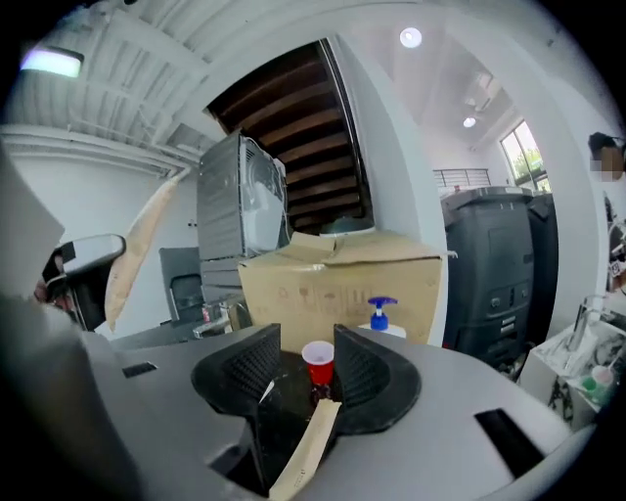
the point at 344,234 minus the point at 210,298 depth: 0.28m
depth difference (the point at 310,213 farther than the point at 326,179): 0.43m
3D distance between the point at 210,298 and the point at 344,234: 1.09m
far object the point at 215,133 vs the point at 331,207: The point at 331,207
